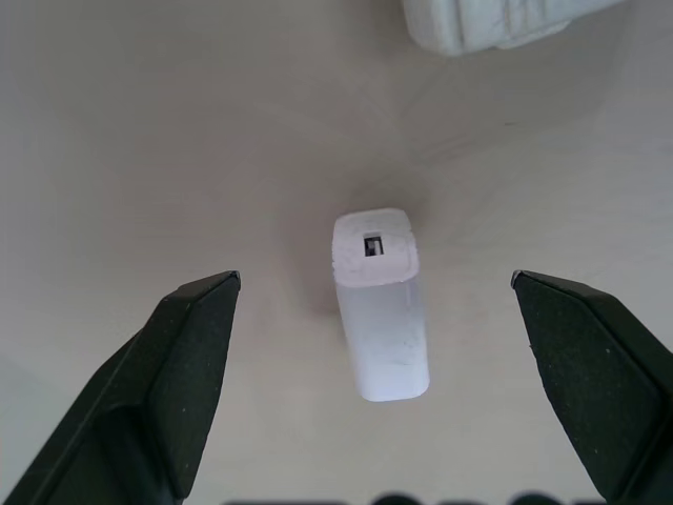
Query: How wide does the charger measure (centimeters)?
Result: 2.3
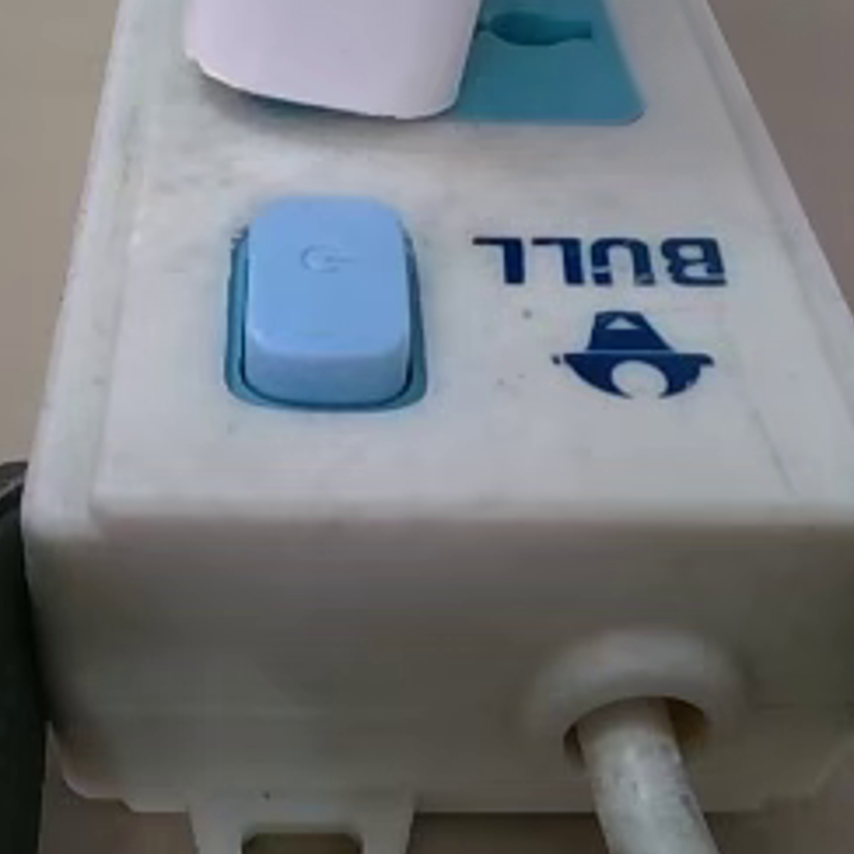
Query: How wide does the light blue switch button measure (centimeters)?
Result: 1.0
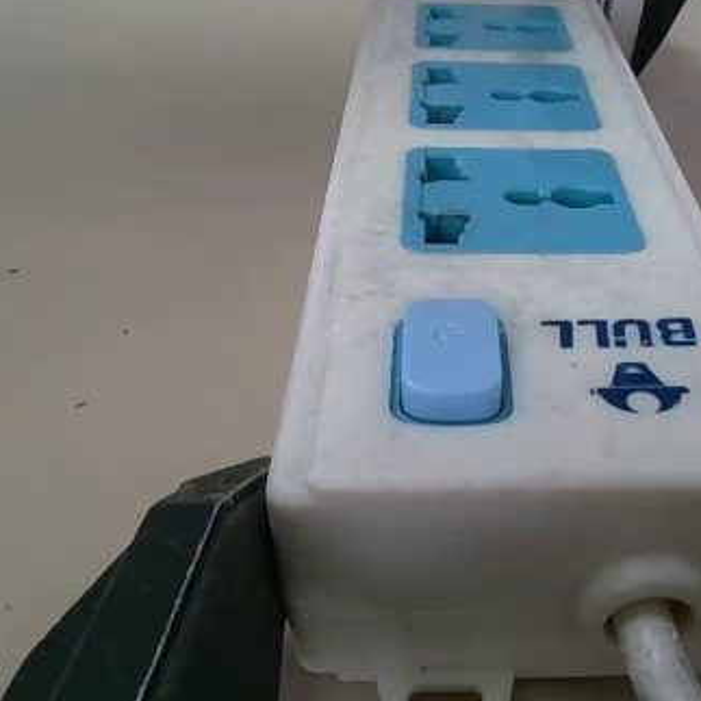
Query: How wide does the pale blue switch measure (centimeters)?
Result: 1.0
